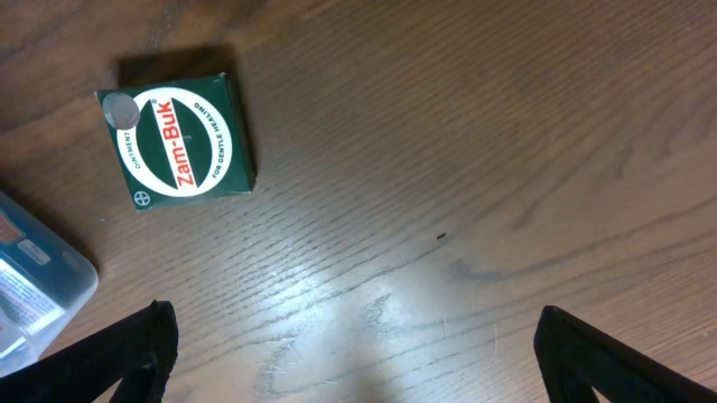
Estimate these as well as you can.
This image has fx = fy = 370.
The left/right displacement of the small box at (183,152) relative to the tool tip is 87 millimeters left.
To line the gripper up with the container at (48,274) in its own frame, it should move 173 millimeters left and 51 millimeters down.
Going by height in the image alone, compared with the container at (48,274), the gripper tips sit lower.
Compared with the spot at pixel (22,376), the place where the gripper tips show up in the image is higher.
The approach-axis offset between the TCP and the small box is 102 millimeters.
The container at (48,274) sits 202 millimeters from the camera.
